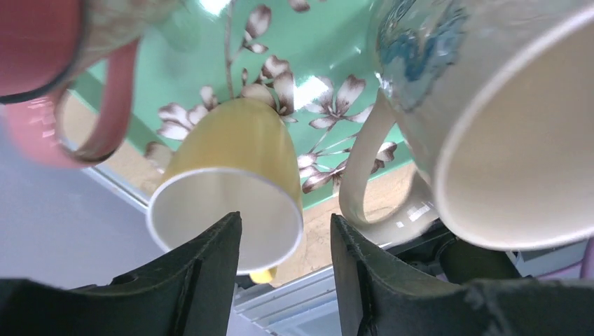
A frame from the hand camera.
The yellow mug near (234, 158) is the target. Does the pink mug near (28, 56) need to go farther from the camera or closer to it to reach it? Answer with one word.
farther
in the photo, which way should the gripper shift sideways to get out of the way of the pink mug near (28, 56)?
right
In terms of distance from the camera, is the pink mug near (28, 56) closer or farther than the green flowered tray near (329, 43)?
closer
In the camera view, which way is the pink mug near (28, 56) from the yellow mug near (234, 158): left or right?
left
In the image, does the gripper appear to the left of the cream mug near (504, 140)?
yes
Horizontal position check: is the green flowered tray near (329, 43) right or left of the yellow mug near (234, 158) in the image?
right
